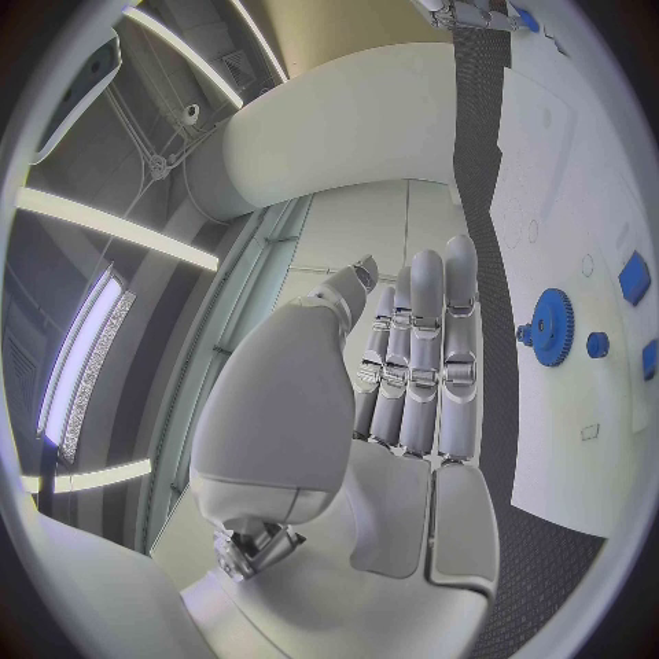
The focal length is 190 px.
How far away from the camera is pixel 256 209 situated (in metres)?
1.57

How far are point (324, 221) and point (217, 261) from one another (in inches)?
37.63

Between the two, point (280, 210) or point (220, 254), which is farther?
point (280, 210)

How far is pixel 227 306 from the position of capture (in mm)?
1673

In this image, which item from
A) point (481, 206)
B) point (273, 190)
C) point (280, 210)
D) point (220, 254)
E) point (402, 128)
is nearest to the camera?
point (481, 206)

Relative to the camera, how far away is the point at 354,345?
40.46 inches

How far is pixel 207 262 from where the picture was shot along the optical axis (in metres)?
1.25

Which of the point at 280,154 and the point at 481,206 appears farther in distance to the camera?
the point at 280,154

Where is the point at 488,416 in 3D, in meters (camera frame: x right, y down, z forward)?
(0.273, 0.122, 0.249)

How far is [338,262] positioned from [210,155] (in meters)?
1.29

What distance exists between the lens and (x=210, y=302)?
1.51 meters

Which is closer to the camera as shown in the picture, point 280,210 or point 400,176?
point 400,176

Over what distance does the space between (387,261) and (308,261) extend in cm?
60.3

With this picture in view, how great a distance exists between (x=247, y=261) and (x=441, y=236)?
1910 millimetres

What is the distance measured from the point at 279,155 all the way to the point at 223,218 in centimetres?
96.2

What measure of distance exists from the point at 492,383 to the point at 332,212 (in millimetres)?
1643

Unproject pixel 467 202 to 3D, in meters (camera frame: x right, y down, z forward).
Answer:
(0.314, -0.238, 0.331)

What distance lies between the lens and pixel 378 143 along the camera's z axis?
2.905 ft

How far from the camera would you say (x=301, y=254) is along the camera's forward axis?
1.47 metres

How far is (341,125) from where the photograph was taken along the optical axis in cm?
84.9

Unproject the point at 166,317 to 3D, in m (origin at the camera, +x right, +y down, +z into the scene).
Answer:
(-1.413, -0.084, 1.224)

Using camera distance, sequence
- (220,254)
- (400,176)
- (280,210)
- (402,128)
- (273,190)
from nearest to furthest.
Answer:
(402,128) → (400,176) → (273,190) → (220,254) → (280,210)

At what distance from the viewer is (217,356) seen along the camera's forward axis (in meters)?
1.54
